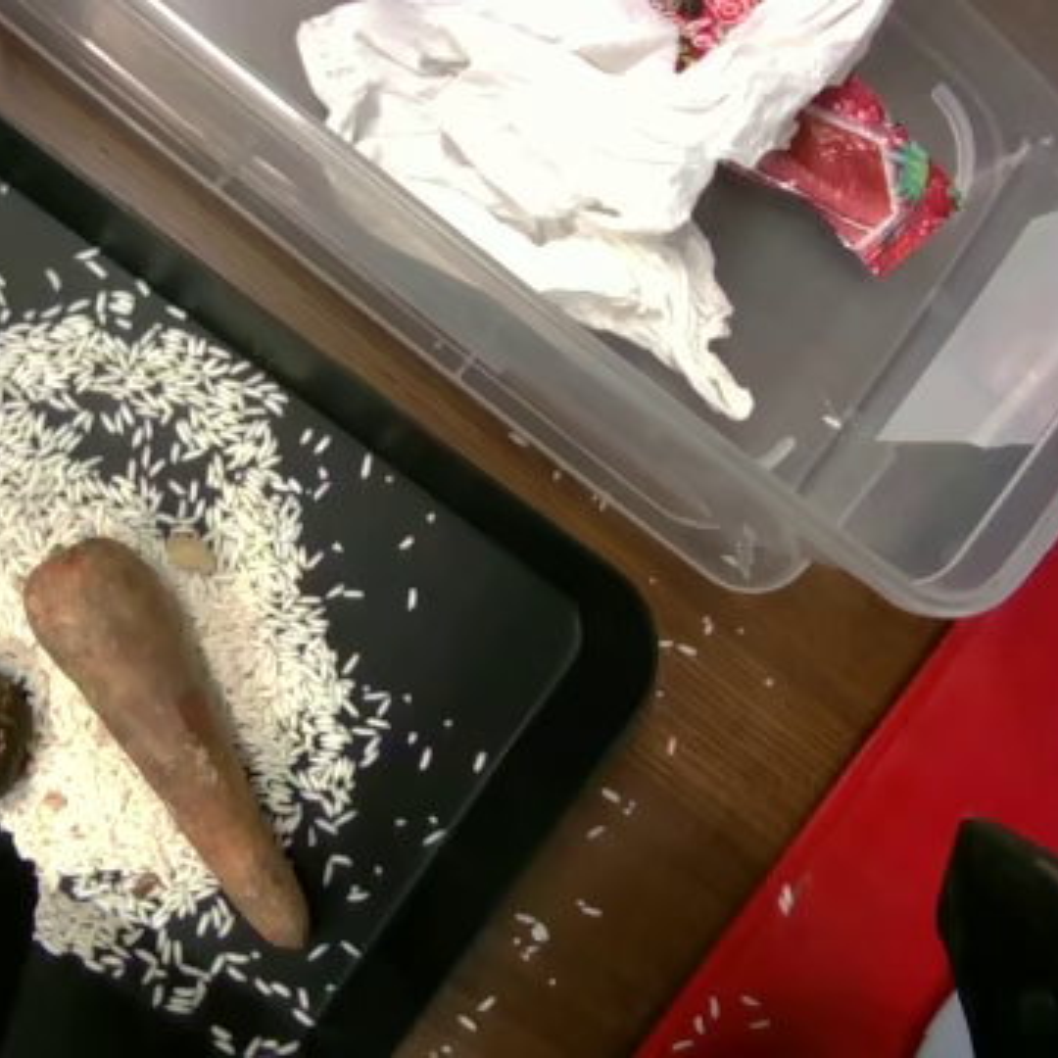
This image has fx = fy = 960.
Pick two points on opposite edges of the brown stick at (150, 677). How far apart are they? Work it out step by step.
True span ≈ 10.7 cm
Endpoints: (57, 551), (293, 873)
Span in pixels = √((293 - 57)² + (873 - 551)²) = 399 px
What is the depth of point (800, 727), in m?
0.30
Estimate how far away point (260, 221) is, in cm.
26.7
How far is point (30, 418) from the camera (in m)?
0.26
